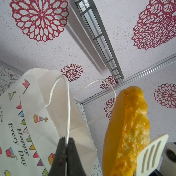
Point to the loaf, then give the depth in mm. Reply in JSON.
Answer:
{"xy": [130, 129], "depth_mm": 140}

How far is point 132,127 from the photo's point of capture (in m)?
0.140

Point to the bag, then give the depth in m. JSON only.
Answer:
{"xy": [24, 114], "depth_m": 0.153}

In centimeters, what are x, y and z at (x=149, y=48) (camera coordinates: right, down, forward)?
(38.6, -24.0, 74.7)

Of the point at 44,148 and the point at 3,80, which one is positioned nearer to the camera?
the point at 44,148

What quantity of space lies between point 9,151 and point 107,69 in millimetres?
728

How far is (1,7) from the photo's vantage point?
0.273 meters

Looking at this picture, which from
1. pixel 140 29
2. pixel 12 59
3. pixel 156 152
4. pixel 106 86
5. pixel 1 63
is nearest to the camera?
pixel 156 152

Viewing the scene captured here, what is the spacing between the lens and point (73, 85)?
2.621ft

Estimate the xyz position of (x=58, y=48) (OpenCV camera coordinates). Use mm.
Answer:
(-151, -191, 484)

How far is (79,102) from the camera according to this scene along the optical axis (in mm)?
1031

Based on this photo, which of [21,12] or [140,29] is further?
[140,29]

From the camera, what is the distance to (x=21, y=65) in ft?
1.545

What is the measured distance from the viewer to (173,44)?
80.0cm

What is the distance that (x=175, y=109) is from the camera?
2.724 ft

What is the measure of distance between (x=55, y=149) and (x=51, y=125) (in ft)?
0.109

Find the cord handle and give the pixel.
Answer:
(69, 106)

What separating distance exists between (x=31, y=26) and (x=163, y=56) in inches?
37.14

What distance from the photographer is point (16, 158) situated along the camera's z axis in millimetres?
168

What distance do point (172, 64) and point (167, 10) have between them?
483 millimetres
